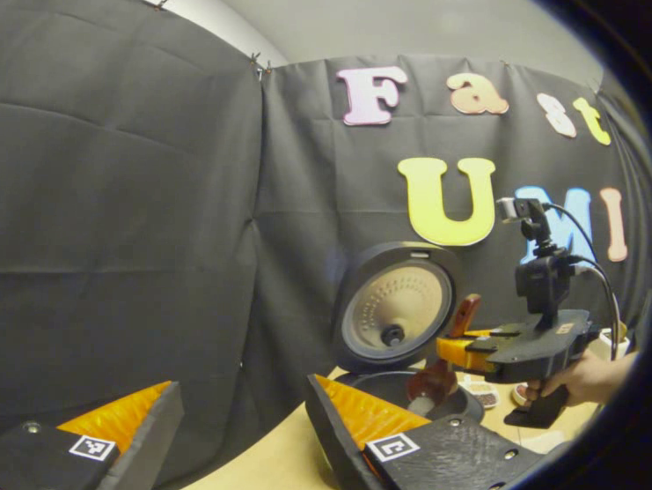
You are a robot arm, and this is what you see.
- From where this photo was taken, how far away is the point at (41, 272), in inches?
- 13.5 inches
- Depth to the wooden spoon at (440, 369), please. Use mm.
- 354 millimetres
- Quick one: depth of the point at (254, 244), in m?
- 1.038 metres
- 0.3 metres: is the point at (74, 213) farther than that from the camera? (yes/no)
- Yes
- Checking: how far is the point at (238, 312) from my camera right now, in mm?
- 927 millimetres
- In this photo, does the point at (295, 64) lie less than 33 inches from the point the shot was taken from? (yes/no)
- No
